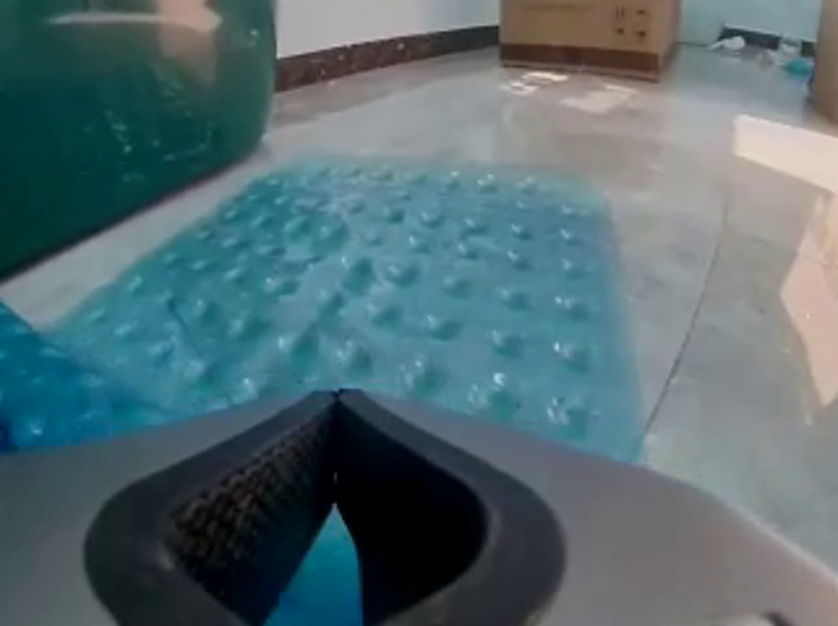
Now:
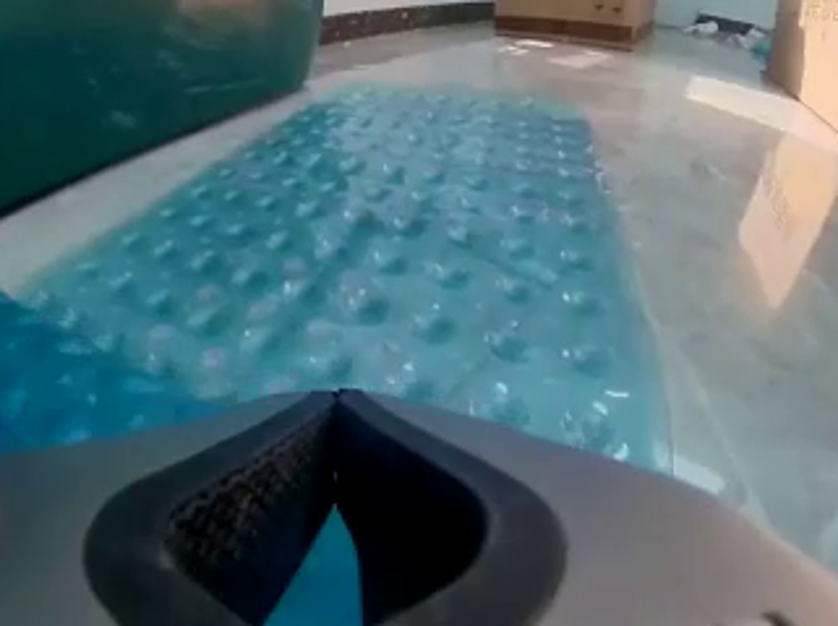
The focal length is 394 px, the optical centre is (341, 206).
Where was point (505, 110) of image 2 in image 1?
[495, 199]
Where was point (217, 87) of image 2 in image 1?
[126, 172]
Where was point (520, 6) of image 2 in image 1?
[528, 32]
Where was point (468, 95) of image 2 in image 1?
[451, 168]
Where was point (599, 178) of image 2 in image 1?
[623, 362]
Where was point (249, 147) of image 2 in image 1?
[141, 266]
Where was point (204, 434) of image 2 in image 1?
on the gripper
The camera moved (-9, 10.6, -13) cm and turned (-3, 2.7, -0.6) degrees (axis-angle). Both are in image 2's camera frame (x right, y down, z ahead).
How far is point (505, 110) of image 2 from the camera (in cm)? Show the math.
In image 1: (495, 199)
Lens distortion: too large to triangulate
Depth ≈ 51.4 cm
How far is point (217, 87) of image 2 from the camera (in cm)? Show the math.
In image 1: (126, 172)
Lens distortion: too large to triangulate
Depth ≈ 53.6 cm
